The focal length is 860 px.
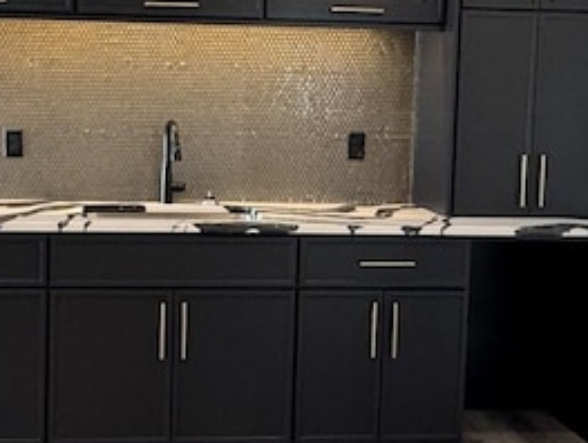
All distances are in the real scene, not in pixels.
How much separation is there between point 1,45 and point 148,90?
0.62 m

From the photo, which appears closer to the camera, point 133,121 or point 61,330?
point 61,330

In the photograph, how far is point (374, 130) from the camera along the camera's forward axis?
3696mm

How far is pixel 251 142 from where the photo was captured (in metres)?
3.59

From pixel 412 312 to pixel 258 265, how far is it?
583mm

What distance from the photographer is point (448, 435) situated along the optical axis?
326 cm

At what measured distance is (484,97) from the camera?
334 cm

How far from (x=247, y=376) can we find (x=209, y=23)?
4.35 ft

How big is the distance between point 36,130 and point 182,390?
1.21 meters

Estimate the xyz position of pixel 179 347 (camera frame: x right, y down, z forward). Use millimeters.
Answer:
(-403, 439, 3019)

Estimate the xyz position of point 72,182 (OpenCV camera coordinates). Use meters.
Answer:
(-0.91, -0.16, 3.47)

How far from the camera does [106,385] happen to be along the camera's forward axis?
9.79ft

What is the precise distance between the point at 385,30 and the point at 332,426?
157 centimetres

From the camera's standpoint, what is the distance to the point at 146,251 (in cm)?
294

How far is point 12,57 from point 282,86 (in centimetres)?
112

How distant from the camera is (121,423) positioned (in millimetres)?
3012

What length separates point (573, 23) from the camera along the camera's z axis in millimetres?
3367

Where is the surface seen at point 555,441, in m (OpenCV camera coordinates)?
(1.01, 0.86, 3.63)

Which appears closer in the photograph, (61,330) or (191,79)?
(61,330)

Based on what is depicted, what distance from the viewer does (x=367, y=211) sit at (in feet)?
11.5

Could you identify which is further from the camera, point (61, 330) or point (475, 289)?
point (475, 289)
